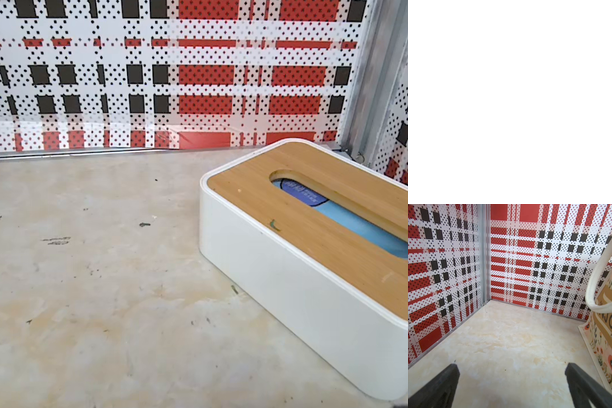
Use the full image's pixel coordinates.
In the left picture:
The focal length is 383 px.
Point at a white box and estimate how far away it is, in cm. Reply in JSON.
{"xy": [298, 304], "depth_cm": 24.0}
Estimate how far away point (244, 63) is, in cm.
46.0
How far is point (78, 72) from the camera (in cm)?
45.3
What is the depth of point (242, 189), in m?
0.281
